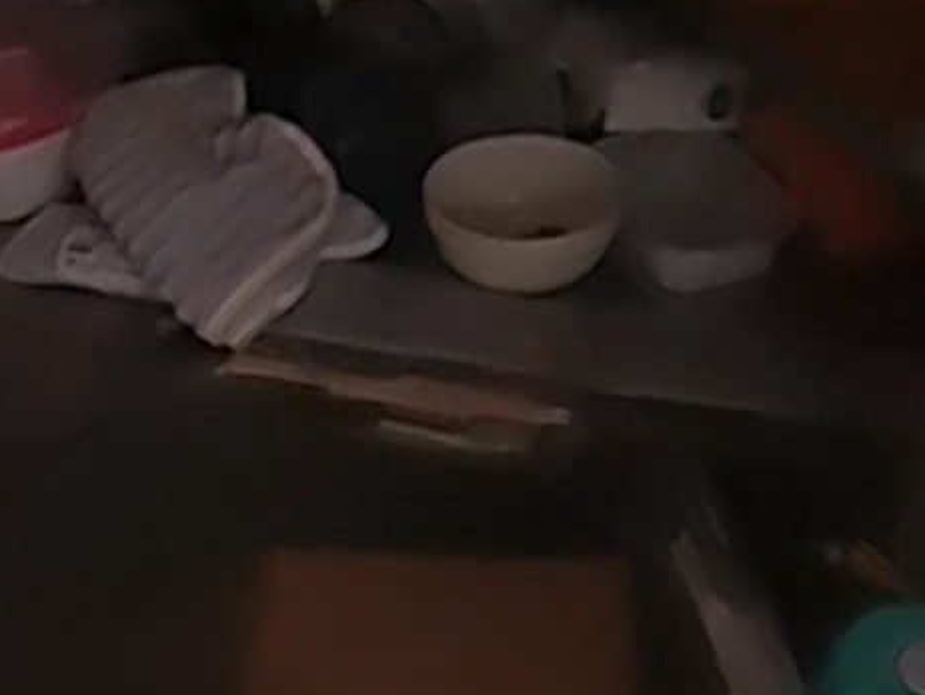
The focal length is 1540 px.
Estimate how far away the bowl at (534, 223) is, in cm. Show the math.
Edges: (423, 211), (622, 211)
Actual size ~ 11.8 cm
Apparent size = 622 - 423 = 199 px
Distance = focal length * actual size / apparent size = 1540 * 11.8 / 199 = 91.3 cm
